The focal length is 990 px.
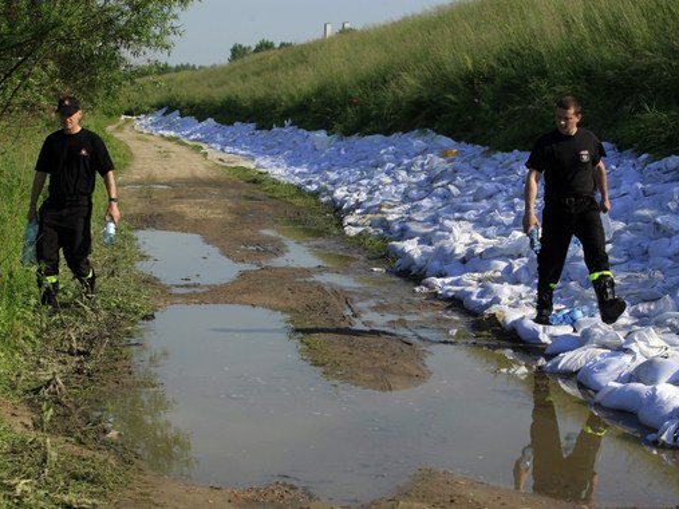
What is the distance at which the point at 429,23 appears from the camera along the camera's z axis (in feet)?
90.0

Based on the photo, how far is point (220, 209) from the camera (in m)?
14.6

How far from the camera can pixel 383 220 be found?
1260 cm

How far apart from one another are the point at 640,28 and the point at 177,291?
8111mm

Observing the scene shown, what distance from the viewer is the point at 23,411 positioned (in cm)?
511

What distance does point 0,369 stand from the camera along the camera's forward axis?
5.32 meters

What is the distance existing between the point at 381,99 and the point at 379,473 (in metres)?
17.5

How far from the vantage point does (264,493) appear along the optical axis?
14.2 ft

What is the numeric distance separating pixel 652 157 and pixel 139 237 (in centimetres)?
592

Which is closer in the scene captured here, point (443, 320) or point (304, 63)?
point (443, 320)

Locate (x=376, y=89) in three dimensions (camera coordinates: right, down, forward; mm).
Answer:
(878, -3872, 23156)

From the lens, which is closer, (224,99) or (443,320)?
(443,320)

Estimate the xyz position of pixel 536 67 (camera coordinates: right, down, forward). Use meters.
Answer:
(3.14, -2.98, 15.72)

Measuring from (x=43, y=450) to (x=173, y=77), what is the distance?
2699 inches

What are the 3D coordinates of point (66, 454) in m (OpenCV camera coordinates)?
(-1.22, 0.89, 4.45)

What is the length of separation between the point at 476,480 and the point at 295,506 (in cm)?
91

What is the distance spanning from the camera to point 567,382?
20.7 feet

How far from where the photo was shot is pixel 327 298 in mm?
8537

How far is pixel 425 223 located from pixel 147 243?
3.24m

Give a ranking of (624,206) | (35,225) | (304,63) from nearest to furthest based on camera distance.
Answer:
(35,225) → (624,206) → (304,63)

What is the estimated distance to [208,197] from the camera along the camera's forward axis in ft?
52.4

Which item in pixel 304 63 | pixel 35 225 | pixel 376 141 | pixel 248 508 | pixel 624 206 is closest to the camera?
pixel 248 508

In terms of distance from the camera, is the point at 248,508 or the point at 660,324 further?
the point at 660,324
